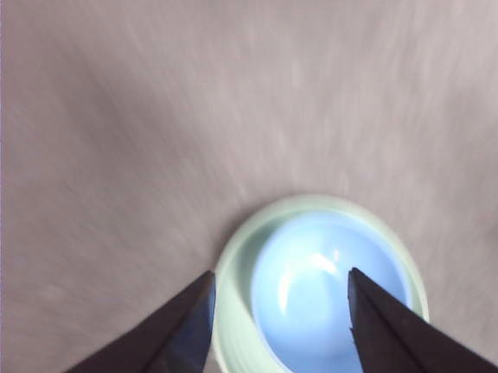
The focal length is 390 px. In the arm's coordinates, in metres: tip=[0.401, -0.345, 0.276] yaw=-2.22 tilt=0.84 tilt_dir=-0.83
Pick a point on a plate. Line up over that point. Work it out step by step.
Plate: at (234, 281)
Spot straight below the gripper: (229, 344)
Offset right in the picture ≈ 0.001 m
Offset up in the picture ≈ 0.052 m
Picture right, in the arm's axes = (cos(yaw), sin(yaw)) = (cos(-2.22), sin(-2.22)) = (-0.605, -0.797)
Picture up, in the arm's axes = (-sin(yaw), cos(yaw)) = (0.797, -0.605)
Move = offset right × picture right + offset up × picture up = 0.001 × (-0.605, -0.797) + 0.052 × (0.797, -0.605) = (0.041, -0.032) m
Target = tip + move = (0.401, -0.345) + (0.041, -0.032) = (0.442, -0.377) m
Distance to move = √(0.041² + (-0.032)²) = 0.052 m
Lined up to begin with (within 0.02 m)? 0.052 ≥ 0.02, so no
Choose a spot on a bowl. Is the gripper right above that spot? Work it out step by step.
Bowl: at (324, 300)
Spot straight below the gripper: (229, 344)
Offset right in the picture ≈ 0.087 m
Offset up in the picture ≈ 0.041 m
Picture right, in the arm's axes = (cos(yaw), sin(yaw)) = (cos(-2.22), sin(-2.22)) = (-0.605, -0.797)
Picture up, in the arm's axes = (-sin(yaw), cos(yaw)) = (0.797, -0.605)
Move = offset right × picture right + offset up × picture up = 0.087 × (-0.605, -0.797) + 0.041 × (0.797, -0.605) = (-0.020, -0.094) m
Target = tip + move = (0.401, -0.345) + (-0.020, -0.094) = (0.381, -0.439) m
Distance to move = √((-0.020)² + (-0.094)²) = 0.096 m
Lined up (within 0.02 m)? 0.096 ≥ 0.02, so no
